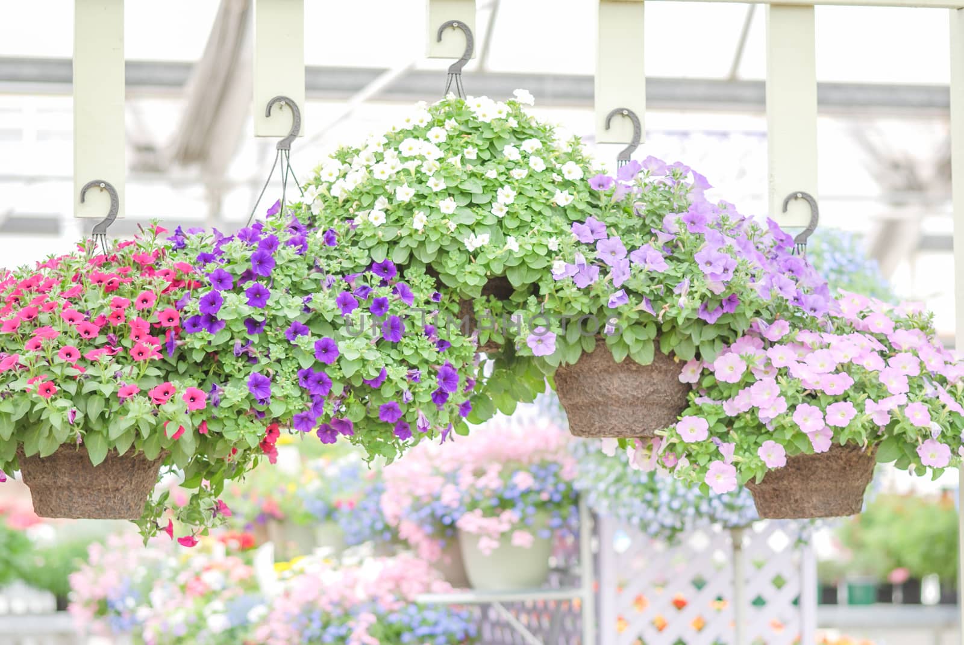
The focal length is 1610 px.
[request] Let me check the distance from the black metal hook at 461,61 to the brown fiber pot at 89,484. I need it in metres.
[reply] About 0.98 m.
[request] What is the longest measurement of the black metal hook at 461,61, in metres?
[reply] I'd put the black metal hook at 461,61 at 0.13 m.
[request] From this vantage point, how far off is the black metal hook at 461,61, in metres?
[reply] Somewhere near 2.87 m.
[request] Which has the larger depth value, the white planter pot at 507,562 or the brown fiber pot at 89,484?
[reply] The white planter pot, it's more distant.
